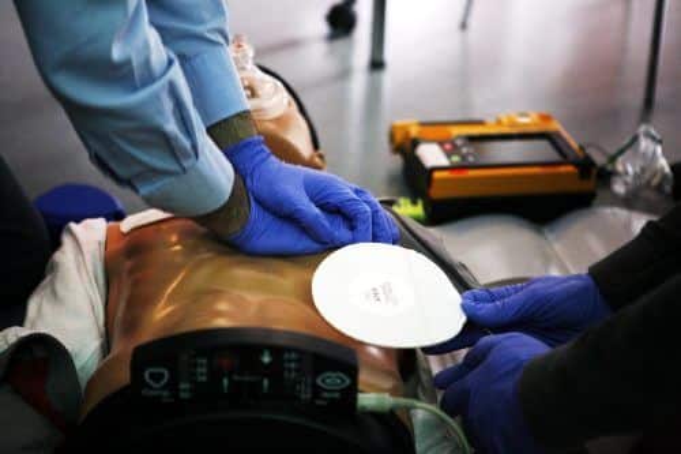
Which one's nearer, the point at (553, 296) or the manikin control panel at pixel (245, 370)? manikin control panel at pixel (245, 370)
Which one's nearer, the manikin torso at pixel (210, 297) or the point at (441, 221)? manikin torso at pixel (210, 297)
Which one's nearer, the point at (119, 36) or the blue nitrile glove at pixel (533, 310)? point at (119, 36)
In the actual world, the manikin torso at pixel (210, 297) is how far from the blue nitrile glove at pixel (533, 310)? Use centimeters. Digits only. 35.7
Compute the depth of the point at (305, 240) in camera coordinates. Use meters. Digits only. 1.221
